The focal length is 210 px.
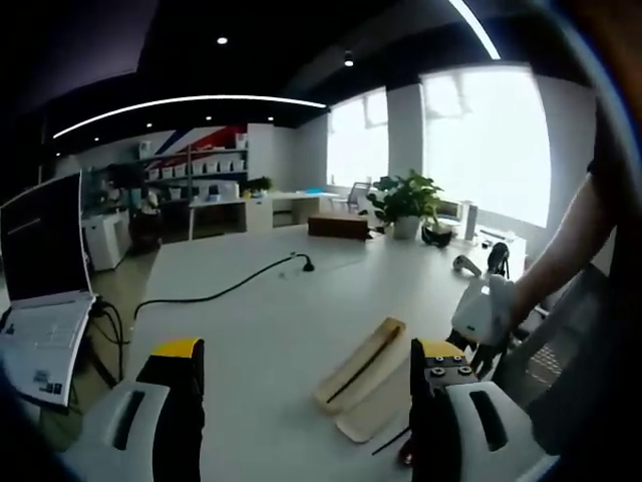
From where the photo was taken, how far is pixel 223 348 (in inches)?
13.31

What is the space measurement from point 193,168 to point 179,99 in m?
2.033

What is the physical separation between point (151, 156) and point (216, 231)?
3135 millimetres

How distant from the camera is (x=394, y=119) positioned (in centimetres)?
264.7

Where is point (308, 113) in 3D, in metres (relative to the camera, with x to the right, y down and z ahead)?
(-0.158, -3.354, 4.751)

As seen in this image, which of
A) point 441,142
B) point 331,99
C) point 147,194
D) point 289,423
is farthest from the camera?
point 331,99

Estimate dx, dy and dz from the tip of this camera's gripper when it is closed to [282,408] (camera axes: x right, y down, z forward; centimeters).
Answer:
(-4.3, 18.2, 10.9)

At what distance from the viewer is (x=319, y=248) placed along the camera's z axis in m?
0.899

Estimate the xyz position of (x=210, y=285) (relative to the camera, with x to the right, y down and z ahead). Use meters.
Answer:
(-0.308, 0.122, 0.565)

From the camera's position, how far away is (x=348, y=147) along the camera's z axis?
3.817 meters

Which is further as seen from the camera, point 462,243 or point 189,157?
point 189,157

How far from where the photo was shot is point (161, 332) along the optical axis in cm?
34.4

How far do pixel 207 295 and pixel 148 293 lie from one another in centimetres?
20.5

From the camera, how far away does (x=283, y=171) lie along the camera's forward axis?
18.461 feet

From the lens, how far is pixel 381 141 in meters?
3.086

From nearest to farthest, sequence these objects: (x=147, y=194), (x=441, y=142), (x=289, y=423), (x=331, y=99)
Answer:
(x=289, y=423) → (x=441, y=142) → (x=147, y=194) → (x=331, y=99)

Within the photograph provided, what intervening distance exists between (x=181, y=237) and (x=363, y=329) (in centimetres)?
435.9

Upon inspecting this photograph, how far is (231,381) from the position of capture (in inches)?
10.64

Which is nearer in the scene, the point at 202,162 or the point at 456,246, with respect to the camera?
the point at 456,246

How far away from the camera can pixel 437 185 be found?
232.4 cm

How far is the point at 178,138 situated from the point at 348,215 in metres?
5.667

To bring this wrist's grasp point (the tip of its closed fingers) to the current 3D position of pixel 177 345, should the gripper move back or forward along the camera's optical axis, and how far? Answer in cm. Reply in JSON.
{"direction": "back", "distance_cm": 4.1}

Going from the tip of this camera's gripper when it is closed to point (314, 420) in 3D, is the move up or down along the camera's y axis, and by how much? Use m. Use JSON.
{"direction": "down", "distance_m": 0.188}

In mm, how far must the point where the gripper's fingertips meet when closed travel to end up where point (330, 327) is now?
318

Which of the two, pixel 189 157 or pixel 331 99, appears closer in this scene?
pixel 331 99

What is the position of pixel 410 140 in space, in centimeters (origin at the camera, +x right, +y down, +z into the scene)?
(135.3, -146.2, 251.1)

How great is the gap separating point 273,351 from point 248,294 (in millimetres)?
222
